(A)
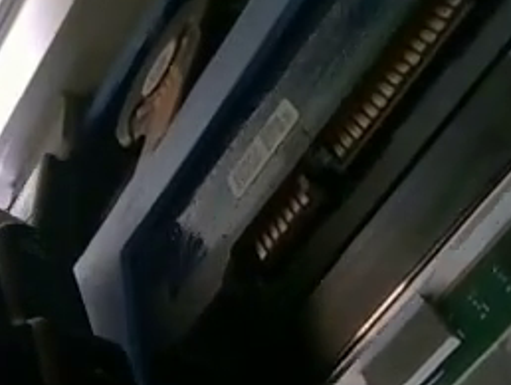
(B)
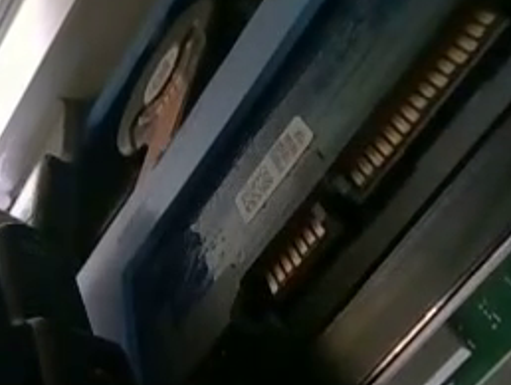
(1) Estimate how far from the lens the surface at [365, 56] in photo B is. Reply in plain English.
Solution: In camera coordinates, the surface at [365, 56] in photo B has a depth of 102 mm.
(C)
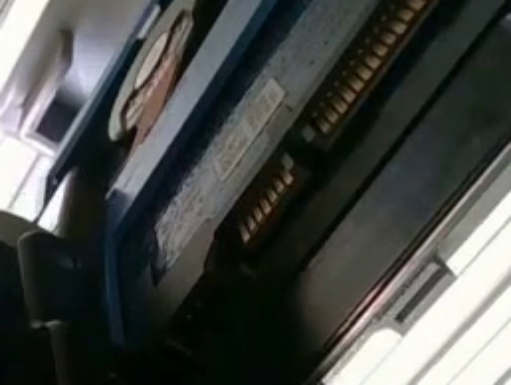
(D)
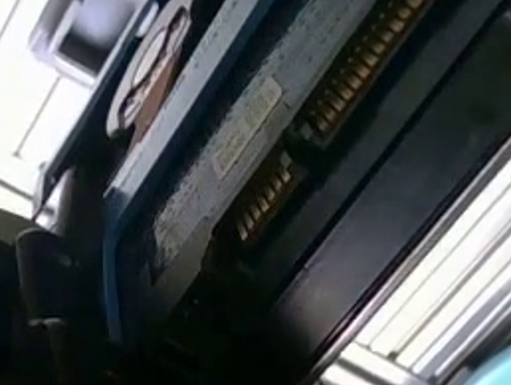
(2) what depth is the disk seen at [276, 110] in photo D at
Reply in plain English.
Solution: From where the picture was taken, the disk seen at [276, 110] in photo D is about 113 mm away.
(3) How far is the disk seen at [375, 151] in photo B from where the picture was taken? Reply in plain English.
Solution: The disk seen at [375, 151] in photo B is at a depth of 96 mm.
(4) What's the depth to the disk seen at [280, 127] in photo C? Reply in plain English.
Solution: The disk seen at [280, 127] in photo C lies at roughly 112 mm from the camera.
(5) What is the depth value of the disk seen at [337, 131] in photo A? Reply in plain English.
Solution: The camera's distance to the disk seen at [337, 131] in photo A comes out to 93 mm.
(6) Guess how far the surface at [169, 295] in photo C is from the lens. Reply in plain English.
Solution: Along the camera's viewing axis, the surface at [169, 295] in photo C is 114 mm out.
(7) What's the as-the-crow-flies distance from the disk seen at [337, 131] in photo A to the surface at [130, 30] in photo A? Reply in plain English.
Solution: The surface at [130, 30] in photo A lies at a distance from the disk seen at [337, 131] in photo A of about 139 mm.
